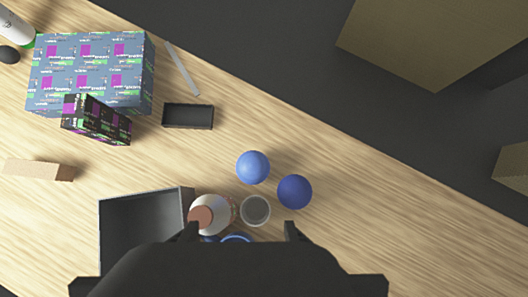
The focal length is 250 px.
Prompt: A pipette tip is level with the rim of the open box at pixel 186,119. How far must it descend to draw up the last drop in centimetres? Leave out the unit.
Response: 1.8

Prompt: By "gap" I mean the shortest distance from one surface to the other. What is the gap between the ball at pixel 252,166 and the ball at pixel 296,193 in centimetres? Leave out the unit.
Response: 2.5

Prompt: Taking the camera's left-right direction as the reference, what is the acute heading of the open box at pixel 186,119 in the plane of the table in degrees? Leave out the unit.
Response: 3

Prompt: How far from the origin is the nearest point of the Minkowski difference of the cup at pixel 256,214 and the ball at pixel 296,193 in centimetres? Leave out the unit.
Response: 2.0

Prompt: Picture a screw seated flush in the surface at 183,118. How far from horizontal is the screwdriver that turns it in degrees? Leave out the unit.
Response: 90

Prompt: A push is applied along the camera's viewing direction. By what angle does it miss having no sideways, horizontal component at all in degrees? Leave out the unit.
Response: 11

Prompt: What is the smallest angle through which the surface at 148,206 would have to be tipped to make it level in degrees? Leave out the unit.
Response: 0

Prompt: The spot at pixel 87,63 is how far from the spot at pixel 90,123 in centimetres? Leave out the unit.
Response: 17.9

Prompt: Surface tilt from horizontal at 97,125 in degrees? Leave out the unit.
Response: 90

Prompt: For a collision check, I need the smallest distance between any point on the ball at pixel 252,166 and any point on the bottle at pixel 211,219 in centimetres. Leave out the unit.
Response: 3.8

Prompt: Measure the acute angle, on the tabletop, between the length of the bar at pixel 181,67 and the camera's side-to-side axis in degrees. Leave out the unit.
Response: 58

